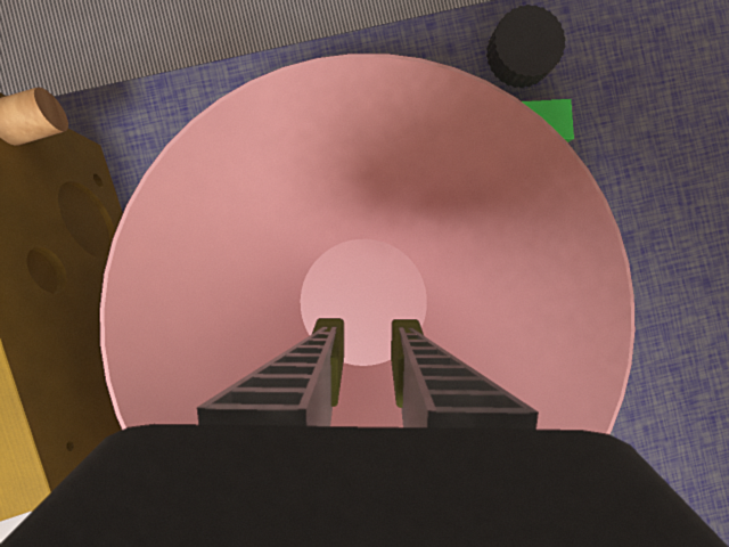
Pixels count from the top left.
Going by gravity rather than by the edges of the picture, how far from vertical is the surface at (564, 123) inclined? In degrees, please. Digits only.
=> 90
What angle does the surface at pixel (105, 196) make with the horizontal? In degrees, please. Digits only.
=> 90
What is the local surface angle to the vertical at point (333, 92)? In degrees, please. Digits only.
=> 24
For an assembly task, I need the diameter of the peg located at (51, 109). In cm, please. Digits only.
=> 2.3
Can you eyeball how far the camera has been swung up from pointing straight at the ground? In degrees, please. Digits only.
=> 2
